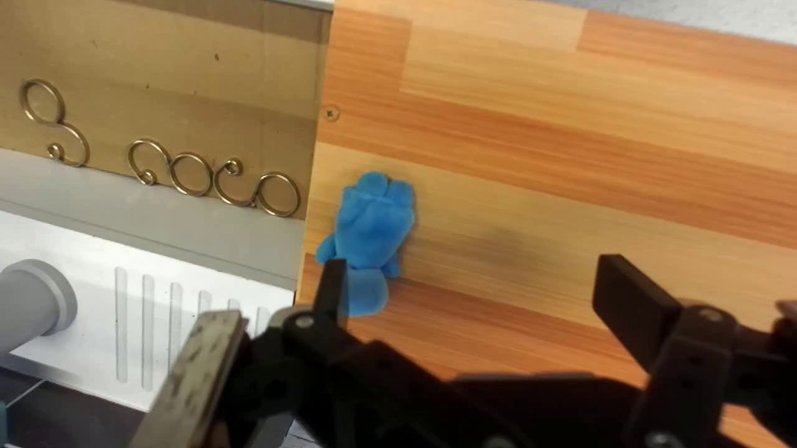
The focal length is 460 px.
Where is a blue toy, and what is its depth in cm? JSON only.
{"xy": [373, 230], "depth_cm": 21.9}
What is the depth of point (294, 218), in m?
0.357
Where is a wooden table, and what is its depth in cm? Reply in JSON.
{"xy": [591, 168], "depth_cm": 21.0}
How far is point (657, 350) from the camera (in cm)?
12.7
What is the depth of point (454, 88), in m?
0.211
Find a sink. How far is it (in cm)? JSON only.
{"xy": [87, 307], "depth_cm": 29.5}
